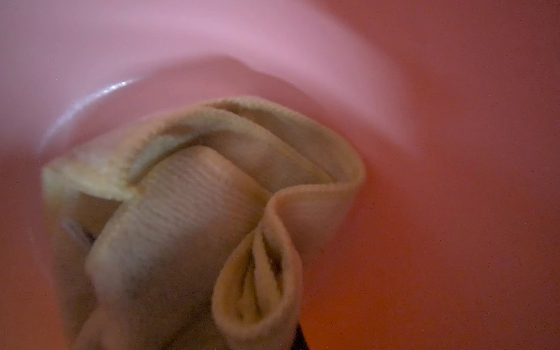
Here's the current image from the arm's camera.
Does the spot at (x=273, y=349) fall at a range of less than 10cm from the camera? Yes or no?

yes

